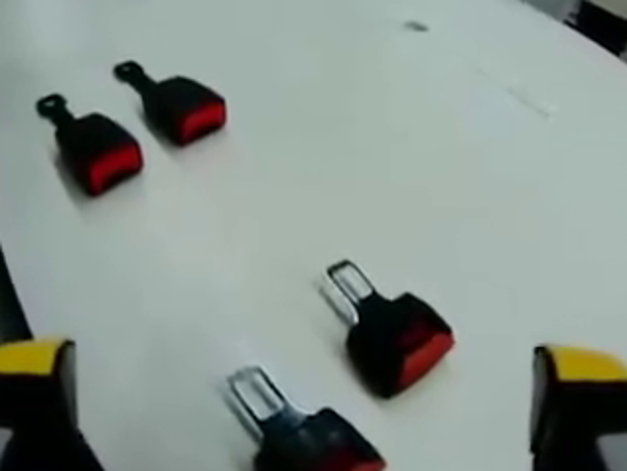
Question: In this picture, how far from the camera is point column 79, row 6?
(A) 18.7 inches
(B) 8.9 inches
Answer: (A) 18.7 inches

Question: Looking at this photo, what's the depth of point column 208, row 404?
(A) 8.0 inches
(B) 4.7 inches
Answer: (A) 8.0 inches

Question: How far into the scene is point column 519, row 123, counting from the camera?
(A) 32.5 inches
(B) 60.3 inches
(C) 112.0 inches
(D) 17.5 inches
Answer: (D) 17.5 inches

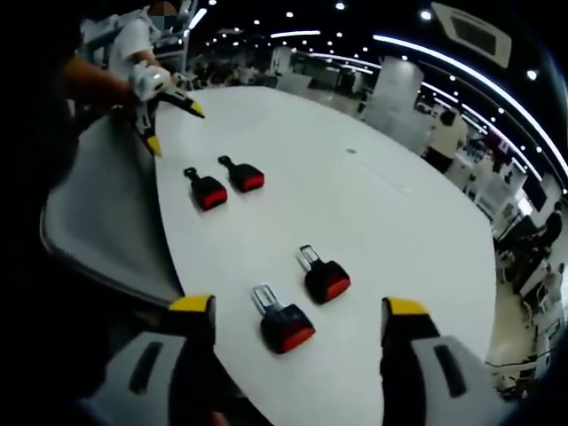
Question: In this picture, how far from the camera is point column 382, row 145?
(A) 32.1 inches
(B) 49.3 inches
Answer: (A) 32.1 inches

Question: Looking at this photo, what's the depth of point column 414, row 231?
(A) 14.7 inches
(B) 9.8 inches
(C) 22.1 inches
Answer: (A) 14.7 inches

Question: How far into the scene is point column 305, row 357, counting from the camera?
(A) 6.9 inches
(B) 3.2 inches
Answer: (A) 6.9 inches

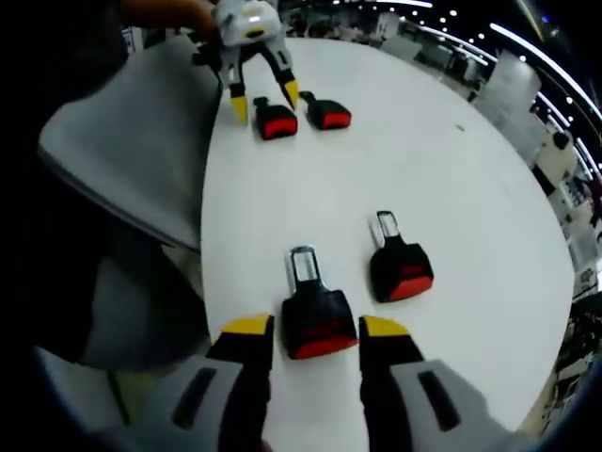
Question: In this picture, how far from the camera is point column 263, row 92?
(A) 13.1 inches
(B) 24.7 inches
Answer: (A) 13.1 inches

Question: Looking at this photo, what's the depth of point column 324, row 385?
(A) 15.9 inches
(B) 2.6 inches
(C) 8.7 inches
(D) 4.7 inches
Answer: (D) 4.7 inches

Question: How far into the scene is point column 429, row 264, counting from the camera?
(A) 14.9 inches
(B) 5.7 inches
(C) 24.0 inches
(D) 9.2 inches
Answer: (B) 5.7 inches

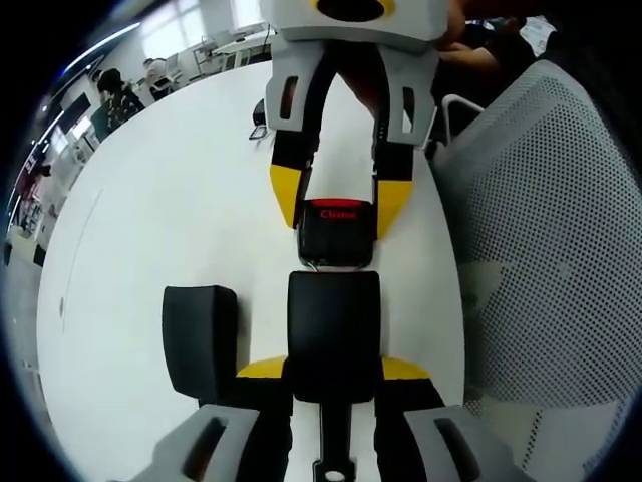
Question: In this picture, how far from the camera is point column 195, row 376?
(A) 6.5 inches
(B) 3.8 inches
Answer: (B) 3.8 inches

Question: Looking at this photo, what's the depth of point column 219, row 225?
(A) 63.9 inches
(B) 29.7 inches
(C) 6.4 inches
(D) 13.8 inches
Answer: (C) 6.4 inches

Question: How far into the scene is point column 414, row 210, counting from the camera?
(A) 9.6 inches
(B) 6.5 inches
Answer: (B) 6.5 inches

